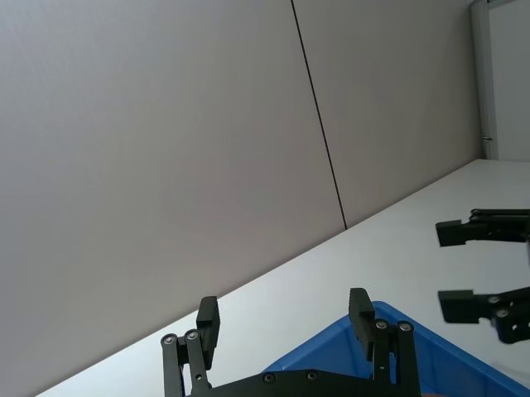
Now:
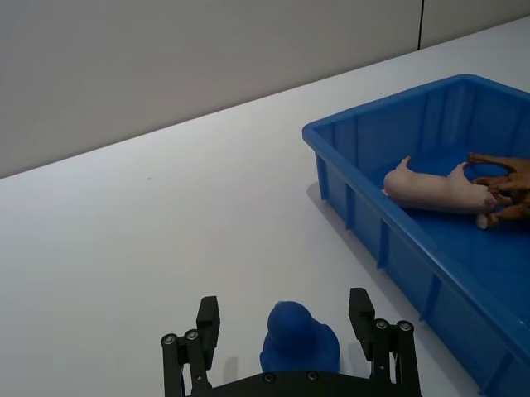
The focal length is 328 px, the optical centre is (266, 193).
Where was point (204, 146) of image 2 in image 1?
[149, 386]
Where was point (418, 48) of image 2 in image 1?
[345, 227]
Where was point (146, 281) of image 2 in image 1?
out of view
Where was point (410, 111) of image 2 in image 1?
[334, 350]
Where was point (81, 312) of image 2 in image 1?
out of view
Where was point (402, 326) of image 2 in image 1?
on the gripper
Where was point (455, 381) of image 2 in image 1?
out of view
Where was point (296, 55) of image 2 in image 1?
[236, 259]
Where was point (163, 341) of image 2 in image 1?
on the gripper
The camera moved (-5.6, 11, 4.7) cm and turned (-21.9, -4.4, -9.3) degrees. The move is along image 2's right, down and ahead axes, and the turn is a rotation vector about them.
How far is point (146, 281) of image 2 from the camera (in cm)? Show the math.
In image 1: out of view, so can't triangulate
Depth by eye ~ 26.7 cm
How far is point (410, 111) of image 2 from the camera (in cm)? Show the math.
In image 1: (334, 350)
Lens distortion: small
With the camera's turn undone = (334, 350) rotated by (21.9, 4.4, 9.3) degrees = (338, 226)
Parallax in y = 226 - 111 = 115 px
Pixels from centre = 226 - 193 = 33 px
Depth = (focal length * move down - pixels from centre * move ahead) / parallax = (328 * 11 - 33 * 4.7) / 115 = (3608 - 155.1) / 115 = 3452.9 / 115 = 30.0 cm
